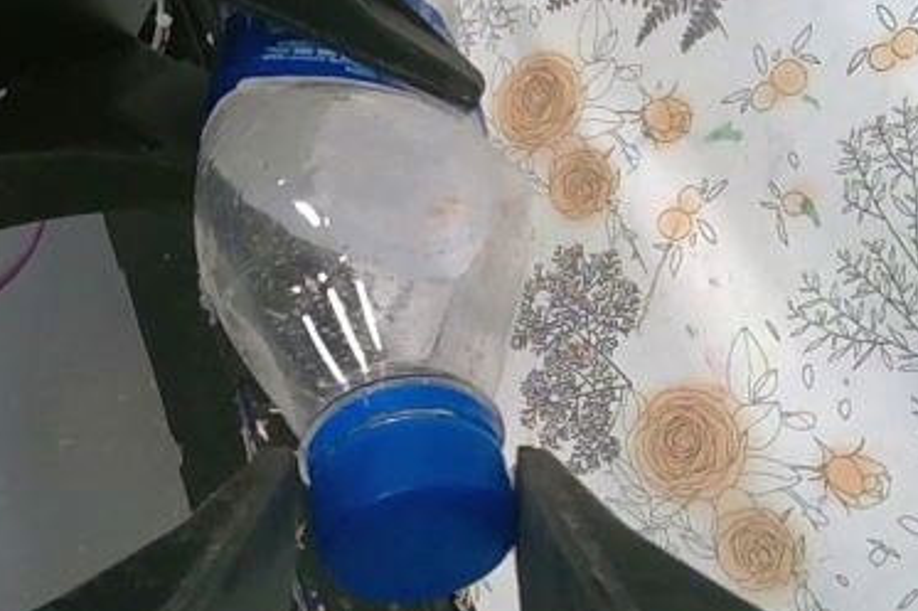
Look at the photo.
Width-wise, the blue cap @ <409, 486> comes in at 2.8 centimeters.
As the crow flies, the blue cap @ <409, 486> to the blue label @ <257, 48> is 10.7 centimeters.
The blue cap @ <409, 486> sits 13.0 centimeters from the camera.
